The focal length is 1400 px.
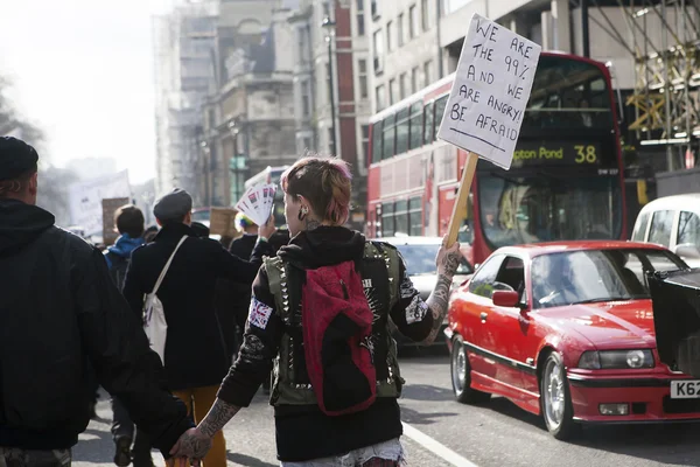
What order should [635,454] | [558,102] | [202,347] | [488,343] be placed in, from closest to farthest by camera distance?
[202,347] < [635,454] < [488,343] < [558,102]

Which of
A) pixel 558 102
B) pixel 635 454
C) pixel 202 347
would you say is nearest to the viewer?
pixel 202 347

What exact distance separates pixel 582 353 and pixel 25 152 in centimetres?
598

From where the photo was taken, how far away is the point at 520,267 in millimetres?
12266

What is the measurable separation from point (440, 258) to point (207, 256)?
2620 millimetres

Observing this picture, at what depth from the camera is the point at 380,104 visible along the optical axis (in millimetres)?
64875

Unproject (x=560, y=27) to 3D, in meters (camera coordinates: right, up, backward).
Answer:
(5.91, 5.78, -39.31)

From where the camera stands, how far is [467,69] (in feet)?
18.5

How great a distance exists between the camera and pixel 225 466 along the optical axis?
723 centimetres

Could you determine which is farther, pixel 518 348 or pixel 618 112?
pixel 618 112

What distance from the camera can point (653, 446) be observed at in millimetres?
9570

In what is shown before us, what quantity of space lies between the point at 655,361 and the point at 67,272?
19.9 ft

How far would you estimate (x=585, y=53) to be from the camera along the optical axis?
122 feet

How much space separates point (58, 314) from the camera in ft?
13.5

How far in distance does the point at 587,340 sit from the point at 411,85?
49.2m

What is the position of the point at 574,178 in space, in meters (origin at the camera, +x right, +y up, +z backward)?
(3.56, 0.88, -22.20)

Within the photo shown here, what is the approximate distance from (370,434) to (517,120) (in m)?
1.91

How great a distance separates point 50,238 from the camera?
13.6 feet

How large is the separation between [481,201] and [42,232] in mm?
18724

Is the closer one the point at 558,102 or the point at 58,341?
the point at 58,341

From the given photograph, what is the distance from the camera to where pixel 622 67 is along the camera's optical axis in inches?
1602

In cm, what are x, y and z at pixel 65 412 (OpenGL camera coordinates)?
(-82, -52, -407)

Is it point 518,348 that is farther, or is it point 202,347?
point 518,348
